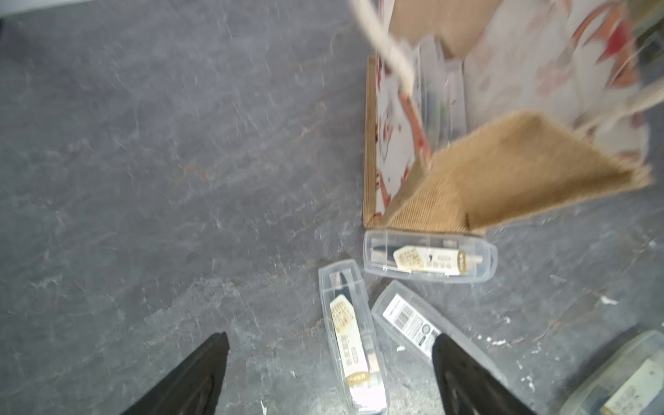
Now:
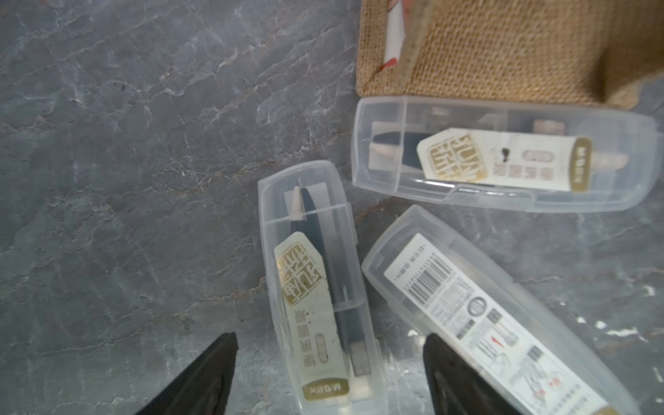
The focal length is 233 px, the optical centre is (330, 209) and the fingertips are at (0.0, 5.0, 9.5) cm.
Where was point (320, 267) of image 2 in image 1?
[352, 312]
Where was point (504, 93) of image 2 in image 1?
[428, 229]
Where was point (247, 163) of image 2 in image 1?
[309, 259]
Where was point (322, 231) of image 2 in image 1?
[351, 294]
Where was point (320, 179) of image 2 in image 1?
[348, 267]
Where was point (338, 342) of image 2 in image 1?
[362, 352]
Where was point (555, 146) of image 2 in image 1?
[451, 254]
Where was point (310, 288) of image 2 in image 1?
[347, 323]
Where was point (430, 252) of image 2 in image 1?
[403, 303]
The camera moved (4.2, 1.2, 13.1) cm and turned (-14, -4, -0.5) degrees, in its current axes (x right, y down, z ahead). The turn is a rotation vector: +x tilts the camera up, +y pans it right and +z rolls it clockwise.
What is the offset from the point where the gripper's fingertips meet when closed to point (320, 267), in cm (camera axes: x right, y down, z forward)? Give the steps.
Match in image 1: (352, 312)
Lens distortion: small
With the camera's turn undone = (352, 312) rotated by (14, 4, 0.5) degrees = (366, 250)
Shift in x = 366 − 320 = 46 px
Pixels from centre = 366 − 330 = 36 px
Depth = (focal length × move right − pixels from centre × move ahead) ÷ shift = (233 × 4.2 − 36 × 13.1) ÷ 46 = (978.6 − 471.6) ÷ 46 = 507 ÷ 46 = 11.0 cm
Right of the camera = (x − centre x) × depth ÷ focal length = (320 − 330) × 11.0 ÷ 233 = -0.5 cm
Down from the camera = (y − centre y) × depth ÷ focal length = (267 − 209) × 11.0 ÷ 233 = 2.7 cm
From the fingertips = (right, down, depth) − fingertips = (-0.5, 2.7, 11.0) − (0.0, 5.0, 9.5) = (-0.5, -2.3, 1.5) cm
Between the fingers? no
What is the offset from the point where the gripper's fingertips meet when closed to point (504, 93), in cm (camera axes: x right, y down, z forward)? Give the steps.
Match in image 1: (428, 229)
Lens distortion: small, but non-square pixels can throw off triangulation
Estimated depth ≈ 10.8 cm
Right of the camera ≈ 8.1 cm
Down from the camera ≈ -5.1 cm
From the fingertips = (right, down, depth) − fingertips = (8.1, -5.1, 10.8) − (0.0, 5.0, 9.5) = (8.1, -10.1, 1.3) cm
Between the fingers? no
